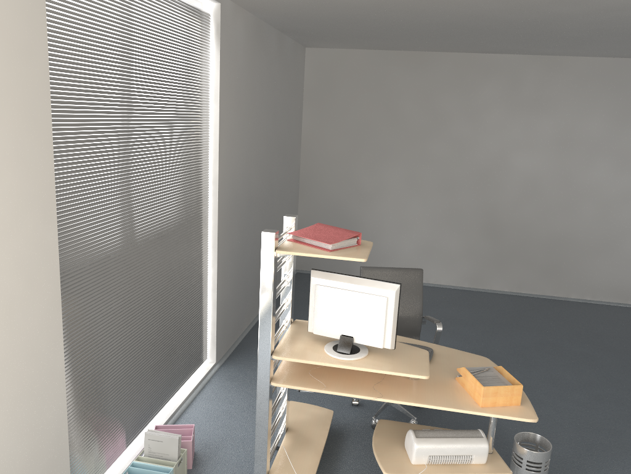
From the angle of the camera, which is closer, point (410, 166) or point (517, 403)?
point (517, 403)

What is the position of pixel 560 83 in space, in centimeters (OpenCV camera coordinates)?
(294, -184, 655)

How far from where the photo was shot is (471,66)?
6.70 m

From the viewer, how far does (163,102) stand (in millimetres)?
3459

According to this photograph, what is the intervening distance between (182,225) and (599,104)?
5.28m

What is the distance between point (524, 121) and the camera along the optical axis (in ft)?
22.0

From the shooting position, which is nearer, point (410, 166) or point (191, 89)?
point (191, 89)

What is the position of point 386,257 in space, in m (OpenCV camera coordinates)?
(0.96, 0.28, 7.39)

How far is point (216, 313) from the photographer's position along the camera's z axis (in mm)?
4588

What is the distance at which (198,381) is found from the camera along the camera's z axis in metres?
4.33

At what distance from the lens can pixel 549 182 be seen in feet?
22.3

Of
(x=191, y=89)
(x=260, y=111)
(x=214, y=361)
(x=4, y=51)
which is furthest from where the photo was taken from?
(x=260, y=111)

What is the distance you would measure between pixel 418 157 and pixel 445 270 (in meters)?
1.55

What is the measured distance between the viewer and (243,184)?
4996 millimetres

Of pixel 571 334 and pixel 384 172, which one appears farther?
pixel 384 172

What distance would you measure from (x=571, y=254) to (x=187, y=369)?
16.7ft

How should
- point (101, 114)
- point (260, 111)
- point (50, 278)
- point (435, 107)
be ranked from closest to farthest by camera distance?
1. point (50, 278)
2. point (101, 114)
3. point (260, 111)
4. point (435, 107)

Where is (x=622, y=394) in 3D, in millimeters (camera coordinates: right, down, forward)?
(2590, 1325, 4617)

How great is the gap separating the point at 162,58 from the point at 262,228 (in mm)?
2600

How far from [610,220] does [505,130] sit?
1709 mm

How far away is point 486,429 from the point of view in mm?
3977

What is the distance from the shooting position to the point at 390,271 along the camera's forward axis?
4.18 metres

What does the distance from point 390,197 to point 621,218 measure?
2840 millimetres
